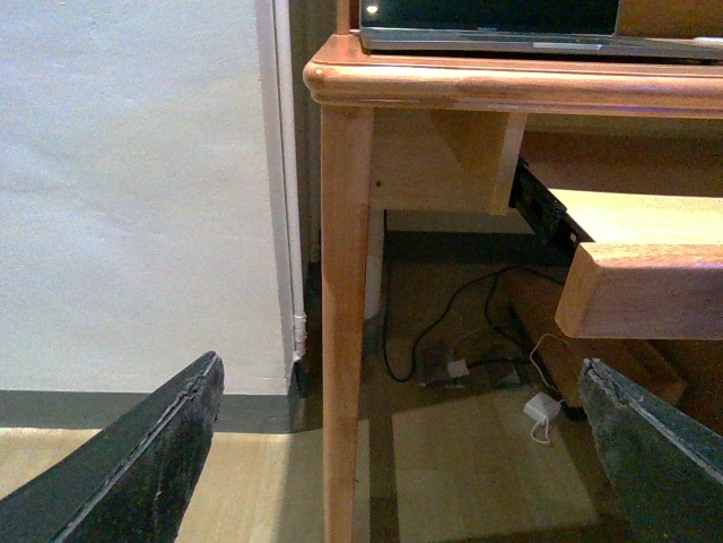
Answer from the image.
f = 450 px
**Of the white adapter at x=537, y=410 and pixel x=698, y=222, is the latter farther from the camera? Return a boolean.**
false

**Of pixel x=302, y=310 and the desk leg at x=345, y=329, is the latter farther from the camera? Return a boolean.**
false

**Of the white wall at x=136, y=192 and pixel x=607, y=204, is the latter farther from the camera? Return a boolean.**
false

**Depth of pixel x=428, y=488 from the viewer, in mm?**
824 mm

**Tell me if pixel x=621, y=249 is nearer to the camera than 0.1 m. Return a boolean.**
false

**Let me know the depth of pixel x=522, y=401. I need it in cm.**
98.4 cm

